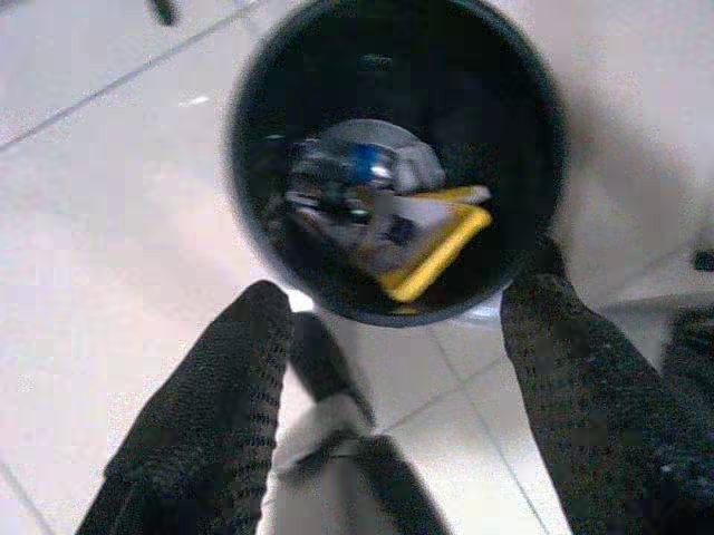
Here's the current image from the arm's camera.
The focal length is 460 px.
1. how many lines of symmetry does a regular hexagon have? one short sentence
A regular hexagon has six lines of symmetry.
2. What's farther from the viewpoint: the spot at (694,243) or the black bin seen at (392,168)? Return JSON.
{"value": "spot at (694,243)"}
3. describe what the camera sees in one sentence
A blurry view down into a round black bin with some rubbish in it, including a yellow and white item, with dark textured gripper fingers at the bottom of the frame.
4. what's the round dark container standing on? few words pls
a pale tiled floor
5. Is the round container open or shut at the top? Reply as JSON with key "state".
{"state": "open"}
